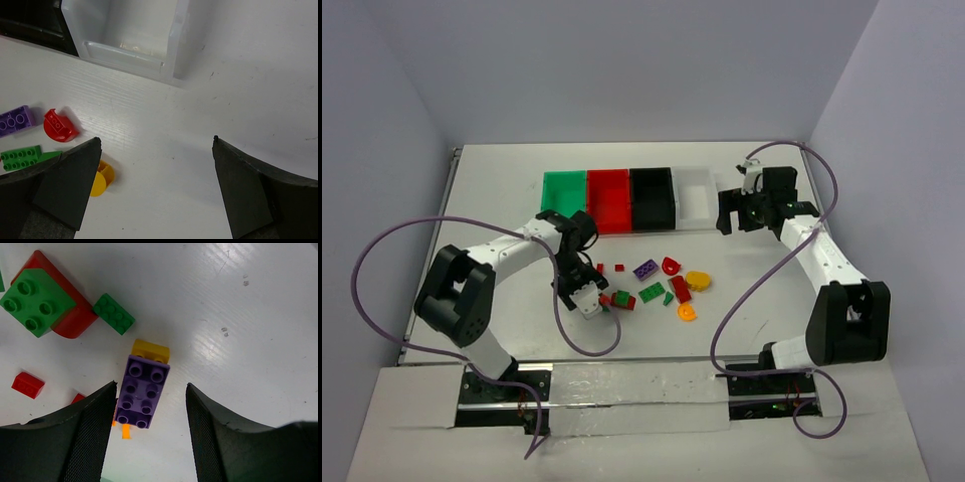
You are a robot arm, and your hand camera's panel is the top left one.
- Please estimate the fingertips' distance from the white bin at 171,44.
1. 100 millimetres 2. 54 millimetres
- 1
- Please estimate the fingertips' distance from the green plate at 20,157.
1. 265 millimetres 2. 128 millimetres
- 1
